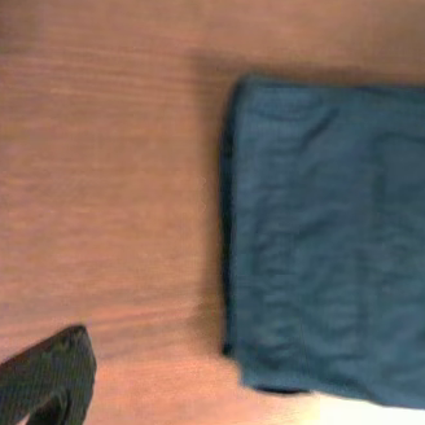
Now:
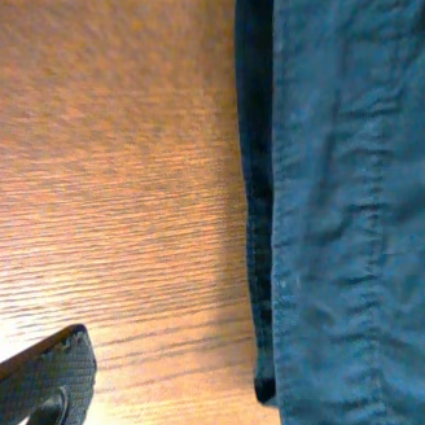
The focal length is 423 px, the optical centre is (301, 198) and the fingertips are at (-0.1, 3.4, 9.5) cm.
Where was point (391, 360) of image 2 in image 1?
[299, 321]
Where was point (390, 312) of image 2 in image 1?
[296, 293]
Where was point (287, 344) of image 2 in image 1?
[241, 310]
